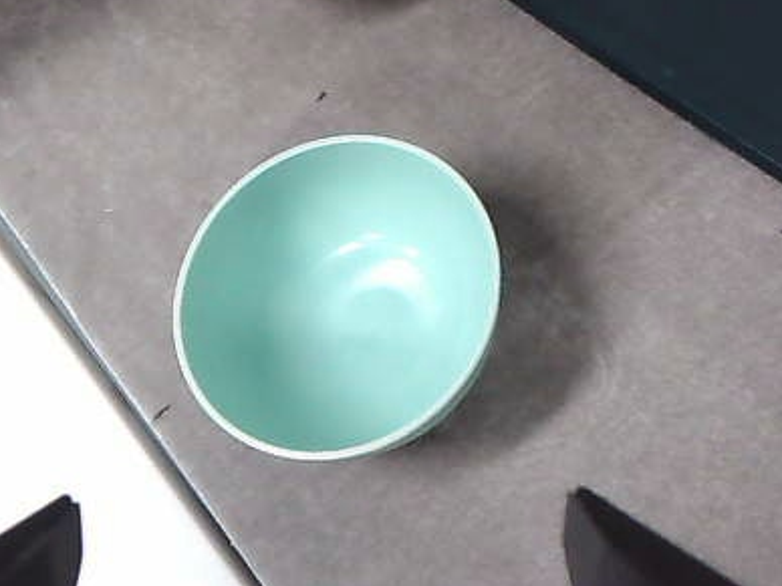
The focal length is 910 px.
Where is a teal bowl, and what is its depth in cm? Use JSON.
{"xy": [335, 311], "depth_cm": 37.0}
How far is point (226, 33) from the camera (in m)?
0.448
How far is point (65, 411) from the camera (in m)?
0.403
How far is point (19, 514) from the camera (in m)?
0.393
